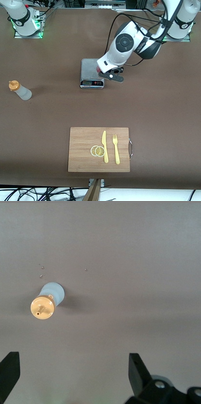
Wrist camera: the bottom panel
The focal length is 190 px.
Operator question: how far should I jog the arm left/right and up/down to center on the sauce bottle at column 47, row 302?
A. 7.5 centimetres left / 0.4 centimetres up B. 7.5 centimetres right / 0.4 centimetres up
=> A
How far is the sauce bottle at column 47, row 302 beyond where the jaws currently end, along the gripper axis?
A. 24.3 centimetres B. 48.8 centimetres C. 6.0 centimetres D. 12.1 centimetres
=> A
